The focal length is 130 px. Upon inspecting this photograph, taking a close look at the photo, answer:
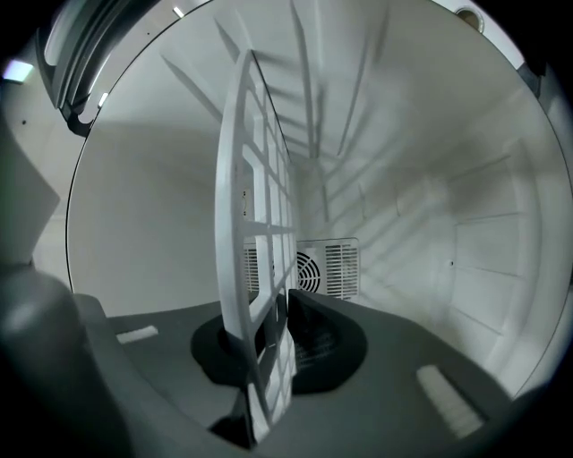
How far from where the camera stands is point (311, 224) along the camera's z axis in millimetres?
196

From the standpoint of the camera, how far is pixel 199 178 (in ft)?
0.629

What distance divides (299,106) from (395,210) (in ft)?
0.639

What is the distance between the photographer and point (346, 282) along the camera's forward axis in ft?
0.607

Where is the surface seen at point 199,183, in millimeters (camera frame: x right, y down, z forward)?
(-143, -71, 196)

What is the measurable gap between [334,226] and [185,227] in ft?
0.716

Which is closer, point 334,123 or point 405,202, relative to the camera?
point 334,123

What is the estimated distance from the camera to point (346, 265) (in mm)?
186

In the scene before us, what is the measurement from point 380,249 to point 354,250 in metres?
0.041

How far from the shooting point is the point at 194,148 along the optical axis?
0.134 m

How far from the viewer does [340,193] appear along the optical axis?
192 mm

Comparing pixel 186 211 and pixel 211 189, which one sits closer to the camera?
pixel 186 211

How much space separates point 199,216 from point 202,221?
0.011m

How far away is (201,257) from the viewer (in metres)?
0.196

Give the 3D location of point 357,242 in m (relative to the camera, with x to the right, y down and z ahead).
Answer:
(0.105, 0.024, 0.185)

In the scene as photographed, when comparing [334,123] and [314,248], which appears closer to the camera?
[334,123]

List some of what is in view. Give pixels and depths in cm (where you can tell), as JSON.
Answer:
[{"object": "fan vent", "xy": [330, 266], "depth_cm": 18.8}, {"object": "white grid shelf", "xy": [254, 224]}]

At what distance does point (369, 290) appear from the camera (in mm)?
180
